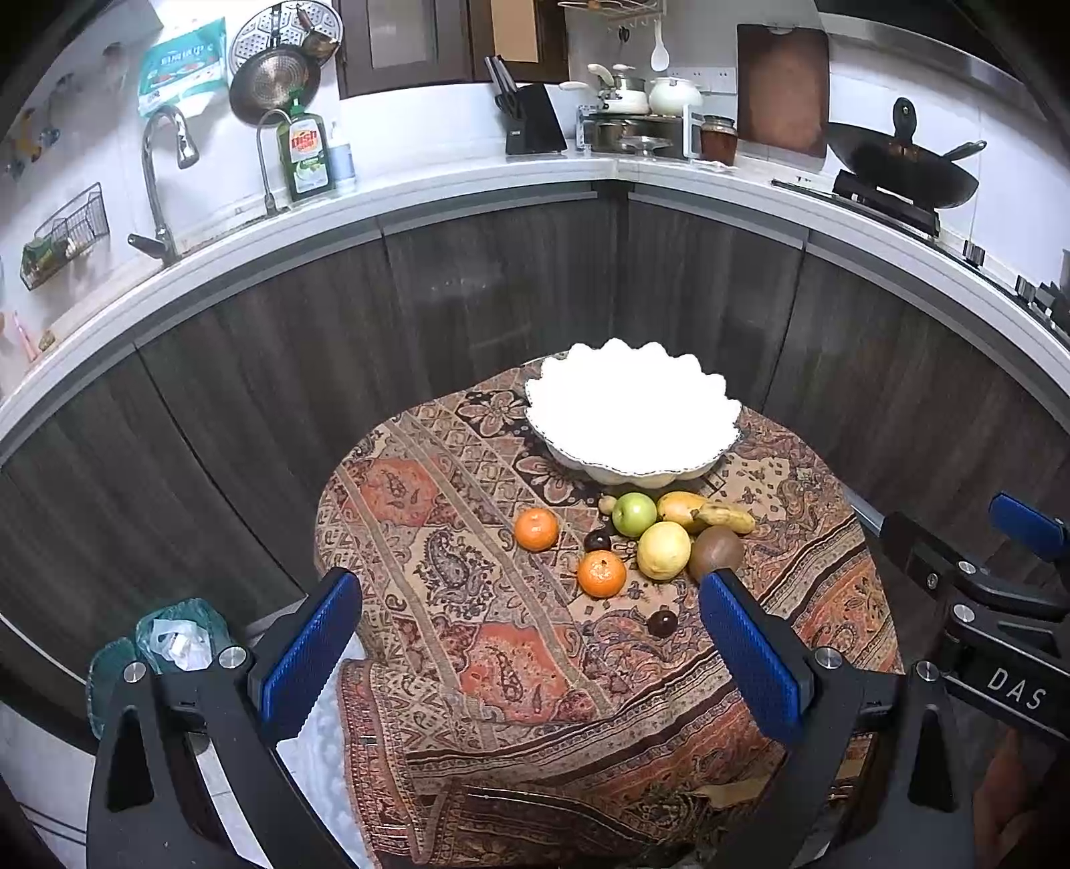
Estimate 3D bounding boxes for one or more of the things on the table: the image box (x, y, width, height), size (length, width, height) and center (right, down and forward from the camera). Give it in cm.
- orange tangerine: [577, 550, 50, 48]; [4.5, 3.5, 3.3]; [6.5, 13.8, 37.8] cm
- orange tangerine: [514, 508, 45, 44]; [4.3, 3.3, 3.1]; [0.3, 10.4, 42.3] cm

